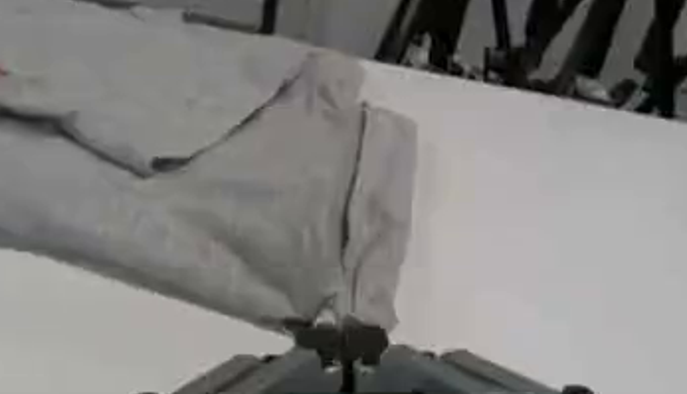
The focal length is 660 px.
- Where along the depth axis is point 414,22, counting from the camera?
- Somewhere near 997 millimeters.
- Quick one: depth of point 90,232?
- 271 millimeters from the camera.
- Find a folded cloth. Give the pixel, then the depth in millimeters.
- 347,246, 290 millimeters
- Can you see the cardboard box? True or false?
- False
